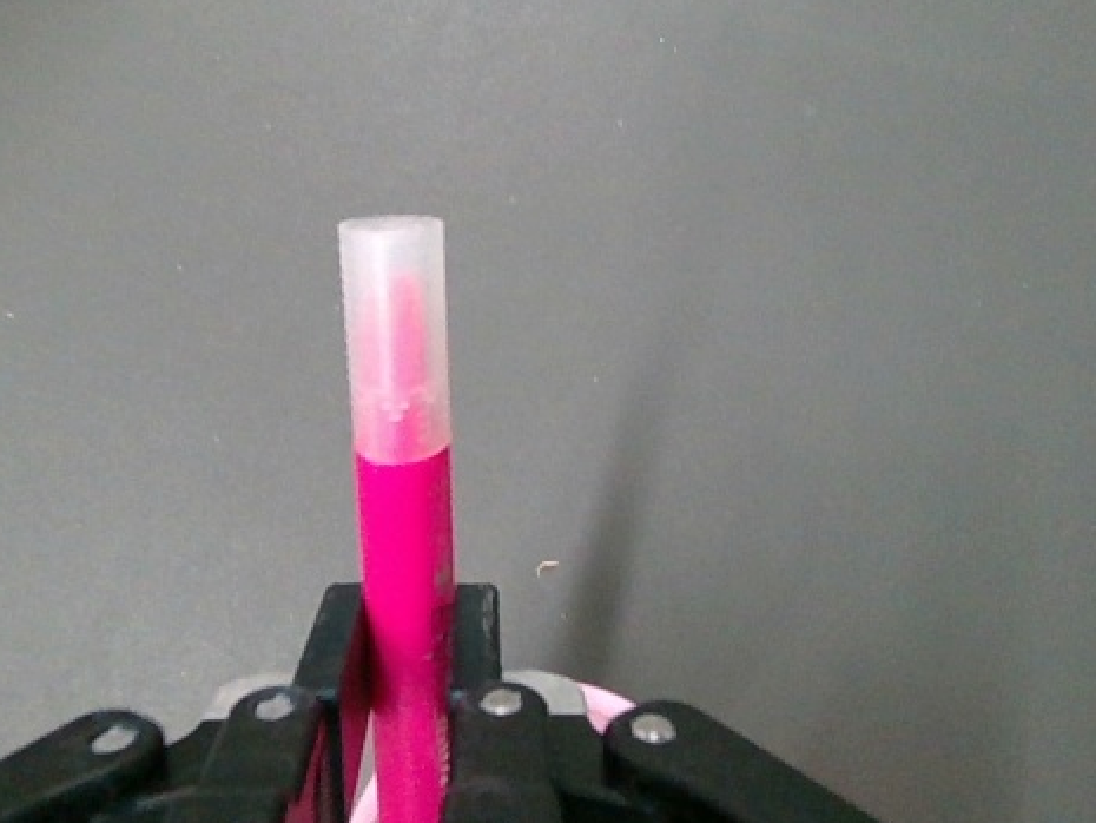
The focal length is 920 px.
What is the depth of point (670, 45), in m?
0.41
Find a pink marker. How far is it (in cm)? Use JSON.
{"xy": [404, 538], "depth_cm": 13.9}
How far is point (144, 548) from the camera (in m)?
0.31
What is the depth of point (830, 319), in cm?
35.3
